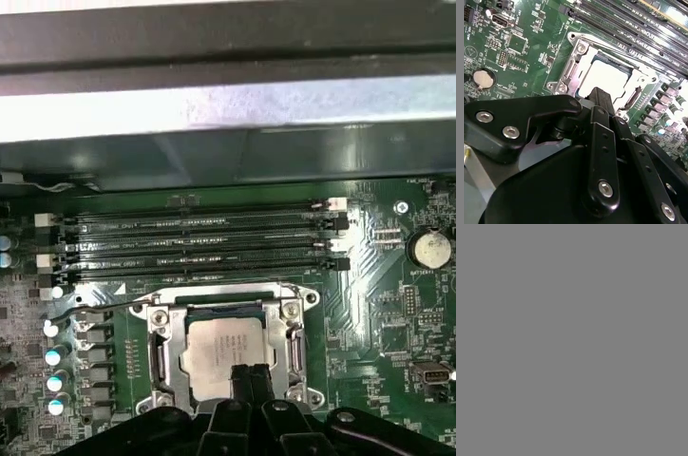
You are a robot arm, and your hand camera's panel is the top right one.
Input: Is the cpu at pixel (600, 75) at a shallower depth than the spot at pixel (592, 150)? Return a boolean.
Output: False
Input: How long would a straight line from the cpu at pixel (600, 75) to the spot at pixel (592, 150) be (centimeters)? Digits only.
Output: 11.8
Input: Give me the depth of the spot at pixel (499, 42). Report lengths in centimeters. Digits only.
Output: 18.4
